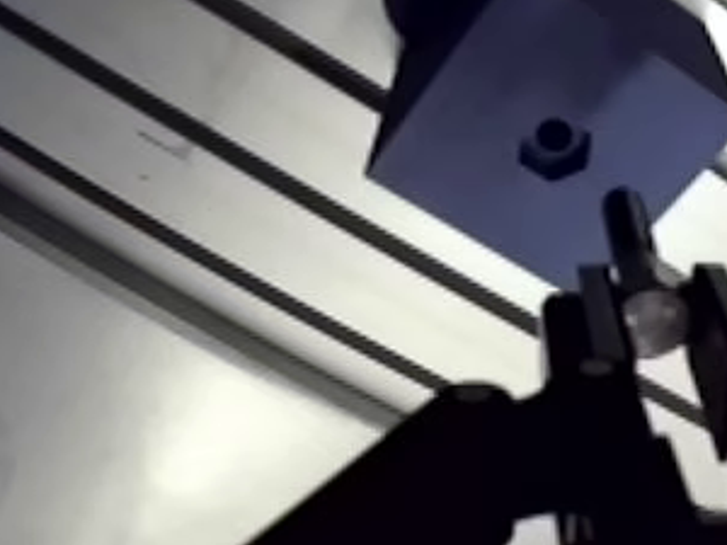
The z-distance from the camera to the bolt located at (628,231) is 19 cm.
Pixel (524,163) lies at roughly 24 cm from the camera.
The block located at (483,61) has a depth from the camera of 23 cm.
